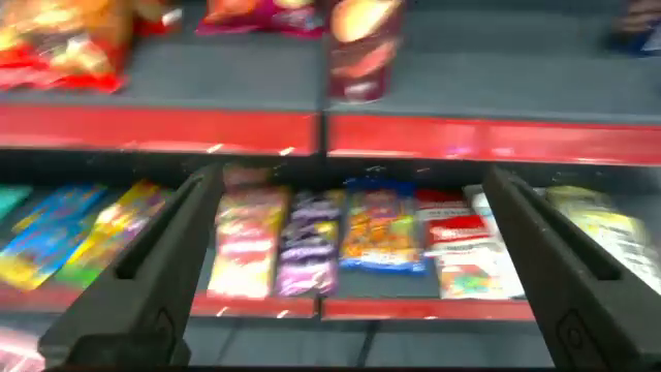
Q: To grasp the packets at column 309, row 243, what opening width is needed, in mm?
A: Best guess: 117 millimeters.
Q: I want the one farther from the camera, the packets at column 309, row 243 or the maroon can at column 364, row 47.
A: It would be the packets.
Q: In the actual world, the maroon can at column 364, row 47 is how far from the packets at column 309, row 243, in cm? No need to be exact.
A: Close to 46 centimeters.
